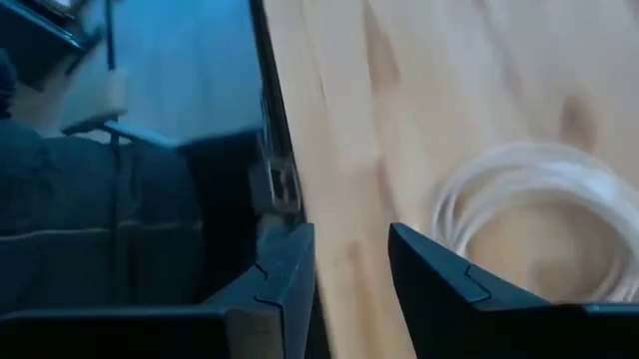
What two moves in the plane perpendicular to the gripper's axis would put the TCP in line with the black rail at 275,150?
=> left 6.5 centimetres / down 3.7 centimetres
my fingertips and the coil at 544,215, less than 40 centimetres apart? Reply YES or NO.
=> YES
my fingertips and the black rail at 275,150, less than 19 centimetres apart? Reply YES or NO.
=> NO
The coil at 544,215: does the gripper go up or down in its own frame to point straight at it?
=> down
